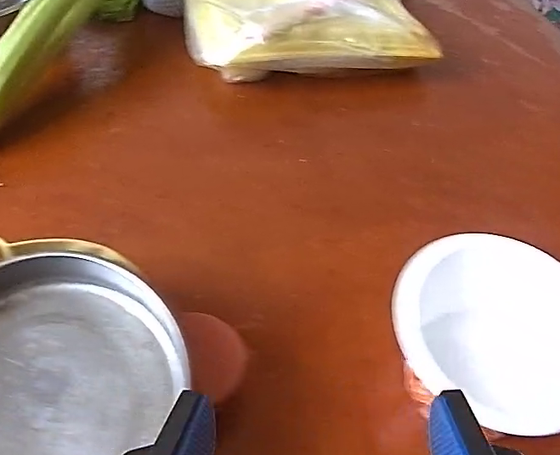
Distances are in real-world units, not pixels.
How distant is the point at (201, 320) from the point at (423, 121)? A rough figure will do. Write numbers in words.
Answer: two hundred sixty-five millimetres
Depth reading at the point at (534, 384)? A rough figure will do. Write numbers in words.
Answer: two hundred thirty-nine millimetres
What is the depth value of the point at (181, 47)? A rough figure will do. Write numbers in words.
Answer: four hundred sixty-seven millimetres
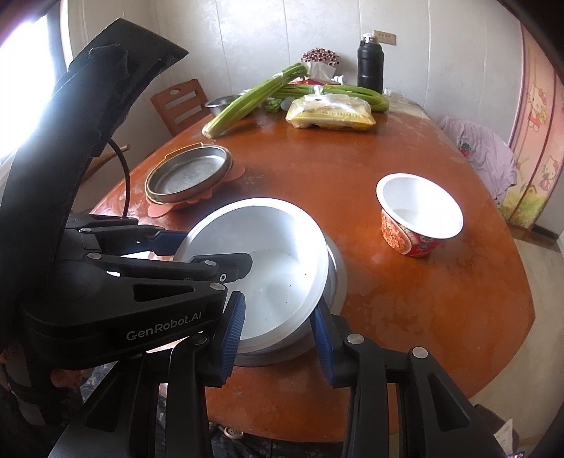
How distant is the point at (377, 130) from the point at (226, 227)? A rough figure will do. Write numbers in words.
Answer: four hundred ninety-three millimetres
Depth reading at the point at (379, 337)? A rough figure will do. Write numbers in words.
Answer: one hundred sixty-two millimetres
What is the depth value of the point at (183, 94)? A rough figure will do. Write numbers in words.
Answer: one thousand fifteen millimetres
